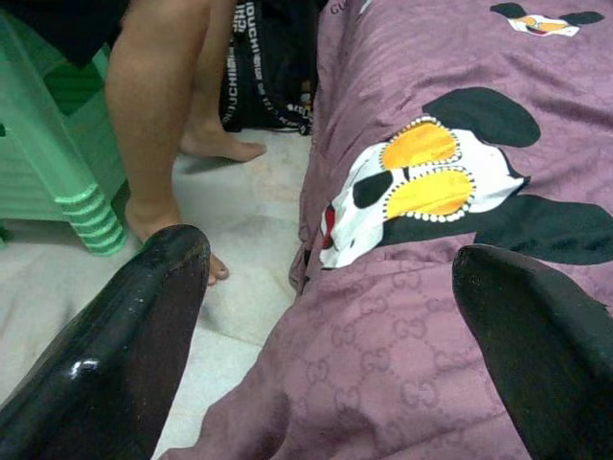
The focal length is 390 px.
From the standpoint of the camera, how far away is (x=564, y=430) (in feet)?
0.203

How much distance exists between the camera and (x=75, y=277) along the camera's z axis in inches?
32.56

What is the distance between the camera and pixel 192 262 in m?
0.087

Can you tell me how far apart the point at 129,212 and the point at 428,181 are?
637 mm

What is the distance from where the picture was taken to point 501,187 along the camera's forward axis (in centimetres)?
28.3

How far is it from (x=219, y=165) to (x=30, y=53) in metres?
0.494

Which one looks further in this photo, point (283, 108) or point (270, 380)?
point (283, 108)

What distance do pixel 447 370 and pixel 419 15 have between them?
1.947ft

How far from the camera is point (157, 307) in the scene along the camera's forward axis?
0.222 ft

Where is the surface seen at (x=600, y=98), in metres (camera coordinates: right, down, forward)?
(0.296, -0.135, 0.387)

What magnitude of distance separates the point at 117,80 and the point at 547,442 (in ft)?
2.009

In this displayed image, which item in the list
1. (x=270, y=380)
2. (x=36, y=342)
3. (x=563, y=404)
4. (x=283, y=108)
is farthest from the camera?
(x=283, y=108)

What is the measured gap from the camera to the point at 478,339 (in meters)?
0.092

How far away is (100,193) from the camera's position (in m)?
0.802

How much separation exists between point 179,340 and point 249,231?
81.0 cm

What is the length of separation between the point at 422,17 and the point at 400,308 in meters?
0.545

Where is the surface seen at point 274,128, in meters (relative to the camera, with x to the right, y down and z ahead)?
(-0.099, -0.306, 1.153)

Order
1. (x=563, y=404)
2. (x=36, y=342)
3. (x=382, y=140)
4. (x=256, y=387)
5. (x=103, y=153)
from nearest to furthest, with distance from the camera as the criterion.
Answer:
(x=563, y=404)
(x=256, y=387)
(x=382, y=140)
(x=36, y=342)
(x=103, y=153)

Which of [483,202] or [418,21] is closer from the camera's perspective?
[483,202]

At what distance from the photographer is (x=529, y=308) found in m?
0.071

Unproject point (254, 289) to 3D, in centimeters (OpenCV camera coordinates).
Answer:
(-10.7, 11.8, 78.2)

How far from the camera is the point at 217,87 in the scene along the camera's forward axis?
883 mm

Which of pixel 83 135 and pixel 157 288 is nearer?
pixel 157 288
